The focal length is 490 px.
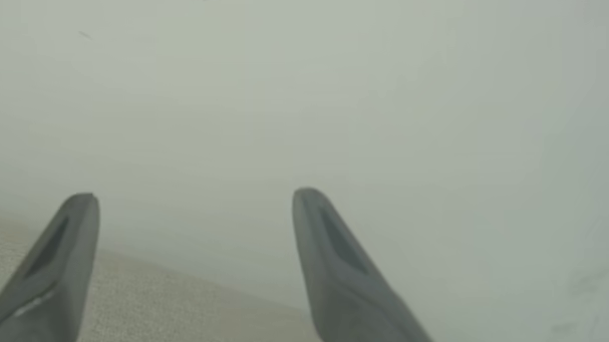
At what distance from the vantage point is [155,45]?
1.774ft

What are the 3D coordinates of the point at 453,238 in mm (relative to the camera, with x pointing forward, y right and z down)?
(747, 209, 97)

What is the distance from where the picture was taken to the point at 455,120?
0.68 metres

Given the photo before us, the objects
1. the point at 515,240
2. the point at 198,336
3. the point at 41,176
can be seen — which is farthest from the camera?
the point at 515,240

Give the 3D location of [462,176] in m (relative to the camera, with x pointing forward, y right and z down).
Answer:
(0.713, 0.210, 0.007)

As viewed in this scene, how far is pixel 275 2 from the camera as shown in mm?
564

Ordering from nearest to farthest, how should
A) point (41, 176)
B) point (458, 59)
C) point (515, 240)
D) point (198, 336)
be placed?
point (198, 336), point (41, 176), point (458, 59), point (515, 240)

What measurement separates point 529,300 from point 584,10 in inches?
17.07

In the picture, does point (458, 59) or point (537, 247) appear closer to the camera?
point (458, 59)

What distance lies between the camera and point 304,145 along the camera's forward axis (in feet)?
2.08

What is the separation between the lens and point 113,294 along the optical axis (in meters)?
0.39

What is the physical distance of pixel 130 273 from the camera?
431 millimetres

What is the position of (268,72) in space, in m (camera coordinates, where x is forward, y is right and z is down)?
(0.589, -0.044, -0.118)

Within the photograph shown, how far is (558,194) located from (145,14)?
0.62 meters

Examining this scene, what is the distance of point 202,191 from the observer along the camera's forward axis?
24.22 inches

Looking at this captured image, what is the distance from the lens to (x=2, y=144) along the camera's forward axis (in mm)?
526

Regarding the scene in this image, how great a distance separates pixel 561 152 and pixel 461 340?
1.057ft

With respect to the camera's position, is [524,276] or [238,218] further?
[524,276]

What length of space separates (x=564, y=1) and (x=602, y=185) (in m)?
0.28

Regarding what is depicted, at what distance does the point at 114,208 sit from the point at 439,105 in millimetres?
436

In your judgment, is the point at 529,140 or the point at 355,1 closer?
the point at 355,1

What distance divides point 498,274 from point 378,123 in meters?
0.32

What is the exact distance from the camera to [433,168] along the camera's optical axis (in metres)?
0.70
